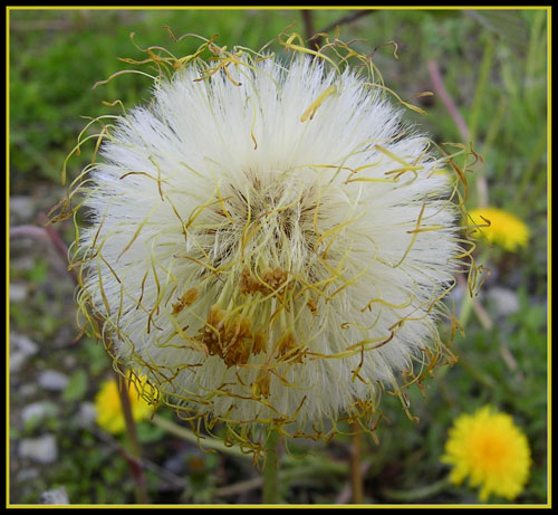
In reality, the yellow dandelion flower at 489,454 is 35 millimeters wide.
